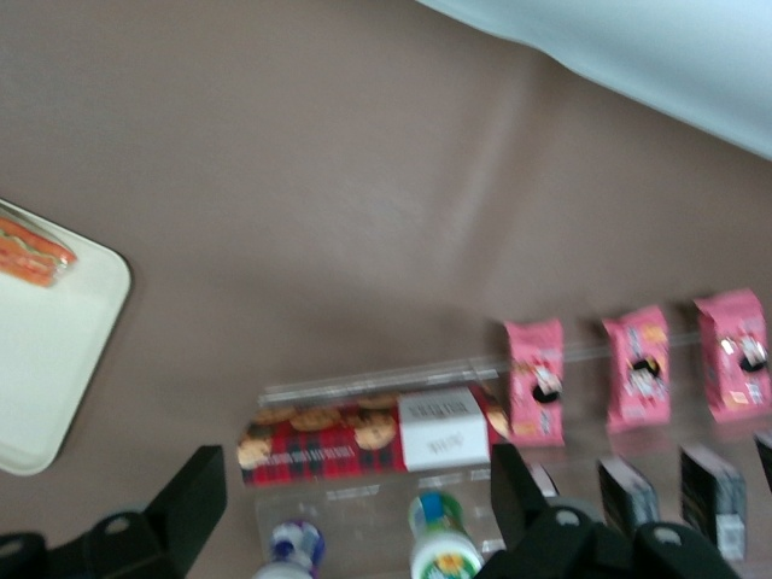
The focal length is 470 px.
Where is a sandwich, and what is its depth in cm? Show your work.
Position in the image: (30, 251)
Endpoints: (17, 278), (40, 235)
Size in pixels = √((40 − 17)² + (278 − 235)²) = 49 px
Actual size ≈ 5.2 cm
Distance from the camera = focal length × actual size / size in pixels = 470 × 5.2 / 49 = 49.9 cm
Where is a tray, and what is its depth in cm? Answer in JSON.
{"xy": [48, 362], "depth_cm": 50.4}
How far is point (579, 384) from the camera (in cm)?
52.0
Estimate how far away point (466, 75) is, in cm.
49.6
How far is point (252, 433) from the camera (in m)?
0.425
